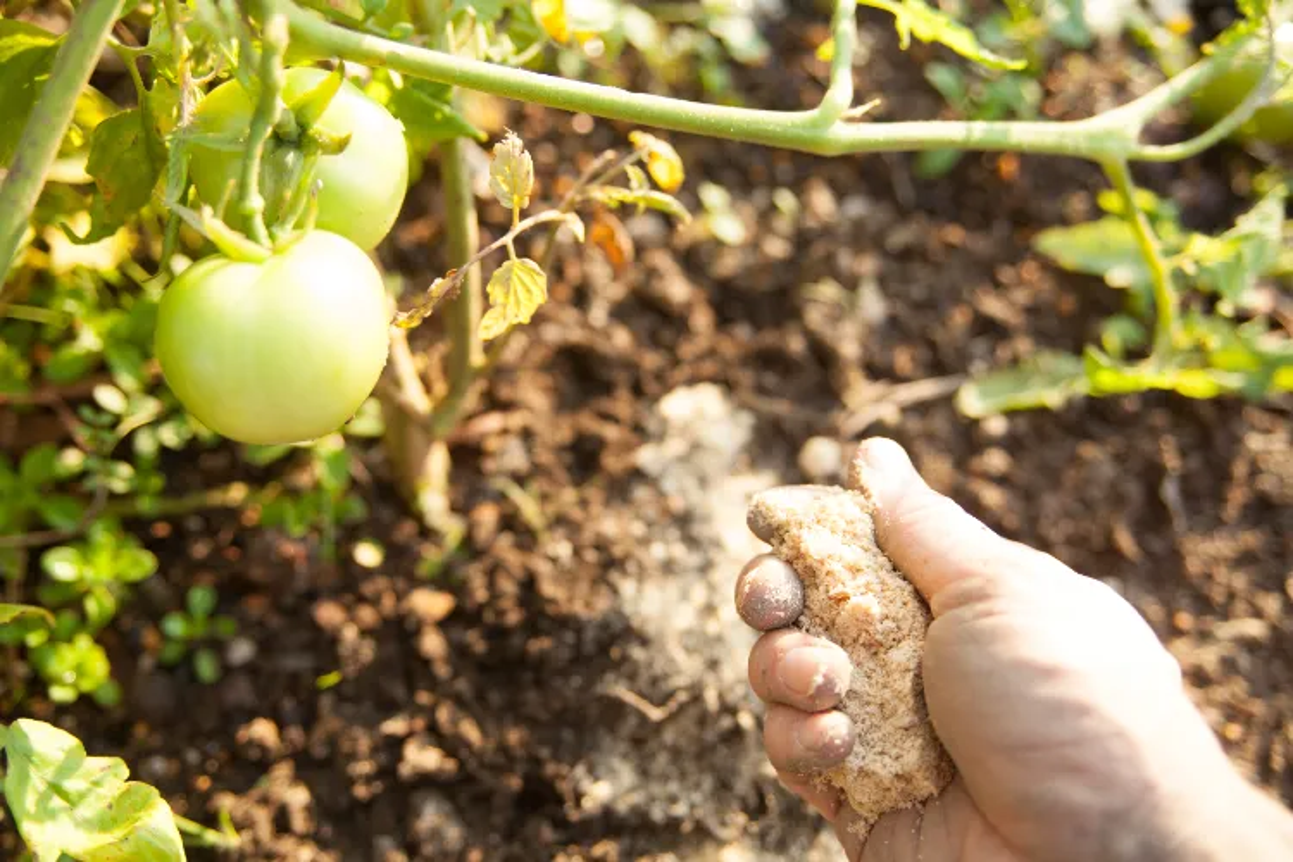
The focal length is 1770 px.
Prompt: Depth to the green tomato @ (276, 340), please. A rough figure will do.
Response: 511 mm

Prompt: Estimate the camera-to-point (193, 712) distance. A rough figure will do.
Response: 764 mm

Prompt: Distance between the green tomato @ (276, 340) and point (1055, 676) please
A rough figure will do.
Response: 282 mm

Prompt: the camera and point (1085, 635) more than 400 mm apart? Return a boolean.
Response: True

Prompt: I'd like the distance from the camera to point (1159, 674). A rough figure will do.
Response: 610 mm

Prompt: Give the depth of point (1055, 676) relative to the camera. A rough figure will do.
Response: 597 mm

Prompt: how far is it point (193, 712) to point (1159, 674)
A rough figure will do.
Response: 405 mm

